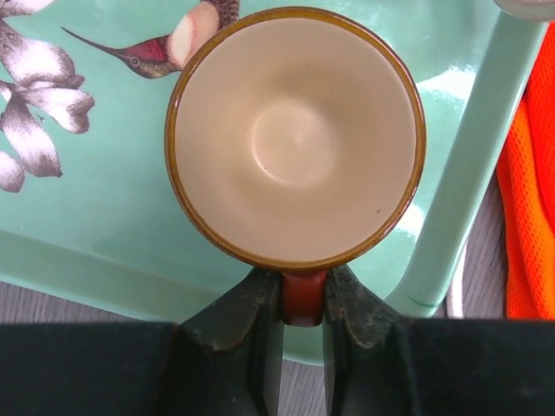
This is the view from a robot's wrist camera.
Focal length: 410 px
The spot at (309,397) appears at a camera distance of 18 centimeters.
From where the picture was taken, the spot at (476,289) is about 16 centimeters away.
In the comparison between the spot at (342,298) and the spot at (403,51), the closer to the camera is the spot at (342,298).
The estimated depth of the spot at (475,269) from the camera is 16 centimeters.
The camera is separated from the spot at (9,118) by 16 centimeters.
